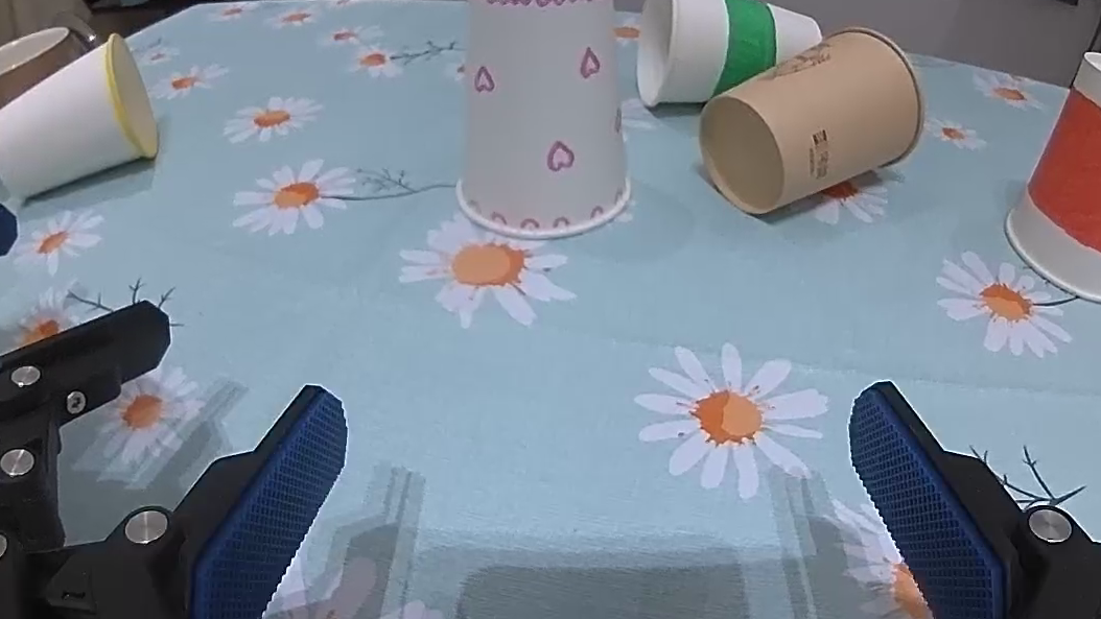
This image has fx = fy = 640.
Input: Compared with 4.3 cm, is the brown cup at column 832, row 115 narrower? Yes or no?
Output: no
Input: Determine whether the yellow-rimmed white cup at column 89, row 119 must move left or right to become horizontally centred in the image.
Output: right
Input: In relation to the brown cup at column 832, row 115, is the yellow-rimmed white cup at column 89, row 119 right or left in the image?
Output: left
